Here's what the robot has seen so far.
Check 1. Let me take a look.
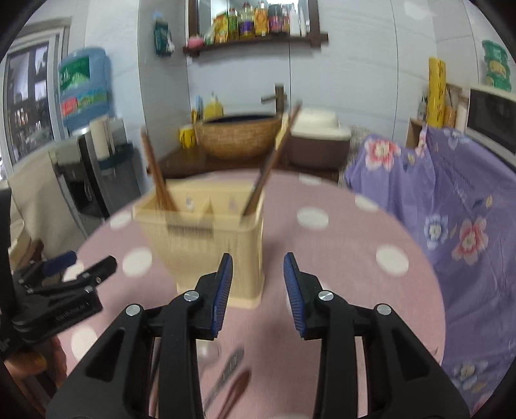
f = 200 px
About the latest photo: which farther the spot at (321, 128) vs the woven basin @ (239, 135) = The woven basin @ (239, 135)
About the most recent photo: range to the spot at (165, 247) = 0.212 m
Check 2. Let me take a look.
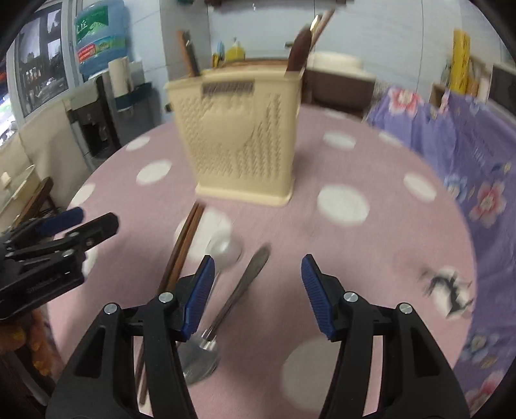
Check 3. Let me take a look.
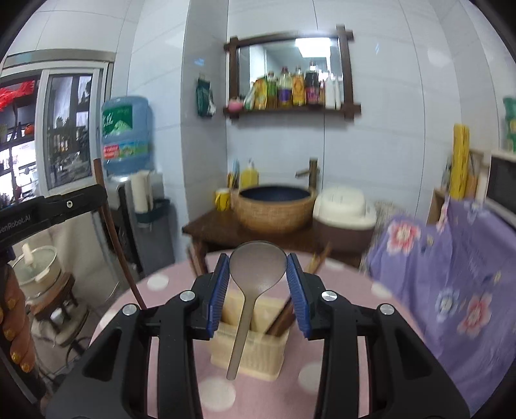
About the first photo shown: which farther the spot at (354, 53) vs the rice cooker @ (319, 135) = The spot at (354, 53)
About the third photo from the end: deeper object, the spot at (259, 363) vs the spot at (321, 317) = The spot at (259, 363)
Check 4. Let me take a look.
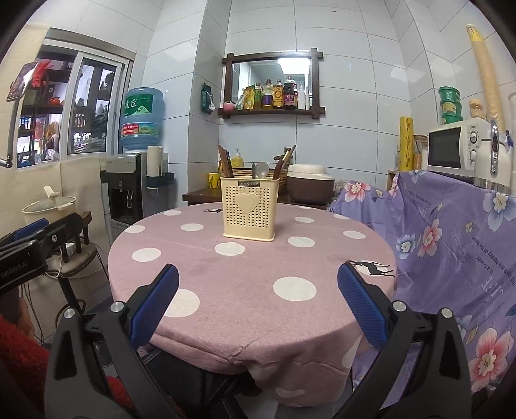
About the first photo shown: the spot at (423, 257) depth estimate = 0.292 m
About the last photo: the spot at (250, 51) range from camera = 1.241 m
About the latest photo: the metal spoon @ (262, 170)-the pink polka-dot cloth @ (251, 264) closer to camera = The pink polka-dot cloth
